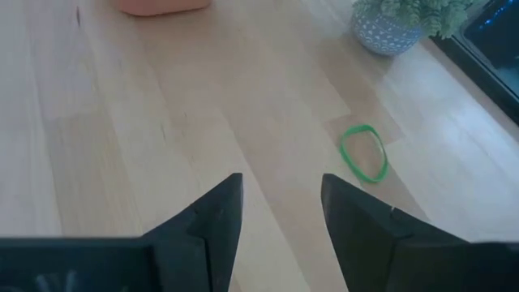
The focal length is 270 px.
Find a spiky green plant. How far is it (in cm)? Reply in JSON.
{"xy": [439, 15], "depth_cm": 27.9}
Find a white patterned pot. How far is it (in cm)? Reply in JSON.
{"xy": [388, 39], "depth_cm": 32.7}
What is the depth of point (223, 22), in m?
0.32
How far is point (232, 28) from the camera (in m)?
0.32
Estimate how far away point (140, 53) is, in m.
0.27
